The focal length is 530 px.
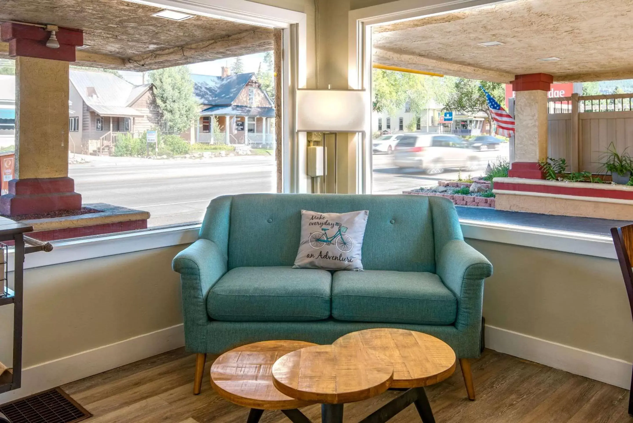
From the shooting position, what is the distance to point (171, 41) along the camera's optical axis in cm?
329

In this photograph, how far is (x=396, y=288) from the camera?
2693mm

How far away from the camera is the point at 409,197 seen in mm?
3346

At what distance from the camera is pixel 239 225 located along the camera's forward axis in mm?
3283

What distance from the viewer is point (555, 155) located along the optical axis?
2875 millimetres

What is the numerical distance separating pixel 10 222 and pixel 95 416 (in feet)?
3.21

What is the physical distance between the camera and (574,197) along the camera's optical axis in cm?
287

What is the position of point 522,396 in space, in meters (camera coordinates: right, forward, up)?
(1.03, 2.66, -0.92)

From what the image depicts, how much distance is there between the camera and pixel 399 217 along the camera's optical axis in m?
3.27

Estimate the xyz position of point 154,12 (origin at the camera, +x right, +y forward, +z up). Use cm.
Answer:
(-94, 312, 116)

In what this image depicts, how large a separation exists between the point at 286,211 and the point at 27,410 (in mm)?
1706

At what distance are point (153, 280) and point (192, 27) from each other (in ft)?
5.20

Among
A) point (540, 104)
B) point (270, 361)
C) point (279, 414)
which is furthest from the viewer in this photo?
point (540, 104)

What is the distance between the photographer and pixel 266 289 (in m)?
2.69

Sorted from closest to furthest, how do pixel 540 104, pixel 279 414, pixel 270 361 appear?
pixel 270 361 < pixel 279 414 < pixel 540 104

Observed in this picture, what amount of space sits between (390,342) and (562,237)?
1407mm

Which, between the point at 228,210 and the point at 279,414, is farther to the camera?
the point at 228,210

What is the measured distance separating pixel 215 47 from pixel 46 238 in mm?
1595

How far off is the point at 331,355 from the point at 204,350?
101 centimetres

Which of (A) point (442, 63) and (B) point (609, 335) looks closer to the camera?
(B) point (609, 335)

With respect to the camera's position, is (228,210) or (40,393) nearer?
(40,393)

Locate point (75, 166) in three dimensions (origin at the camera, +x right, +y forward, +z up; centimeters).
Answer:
(-131, 290, 24)

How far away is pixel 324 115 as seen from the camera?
3.55m
